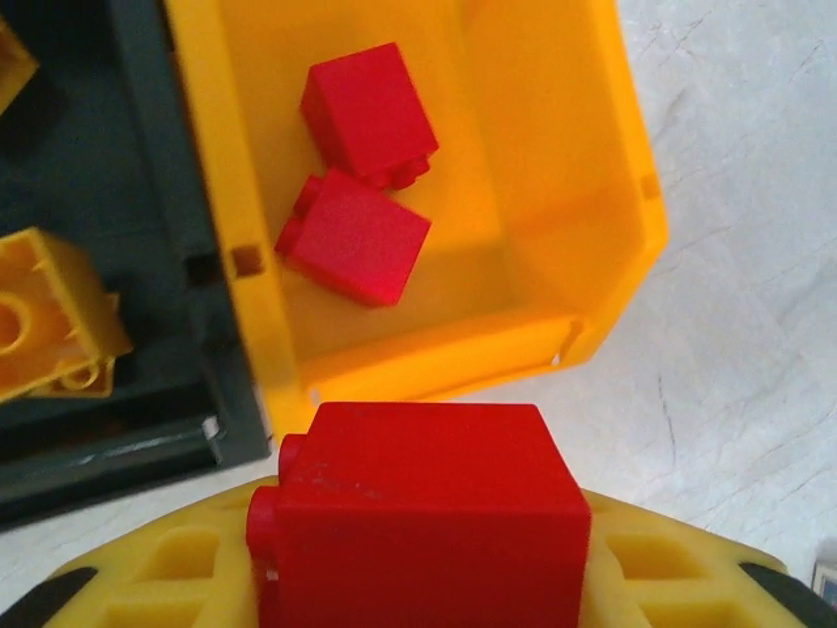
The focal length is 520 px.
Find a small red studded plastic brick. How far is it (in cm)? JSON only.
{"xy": [364, 114], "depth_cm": 16.6}
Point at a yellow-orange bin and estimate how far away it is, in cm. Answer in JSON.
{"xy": [539, 192], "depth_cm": 18.7}
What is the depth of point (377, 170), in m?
0.168
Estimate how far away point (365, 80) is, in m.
0.166
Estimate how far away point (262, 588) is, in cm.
6.3
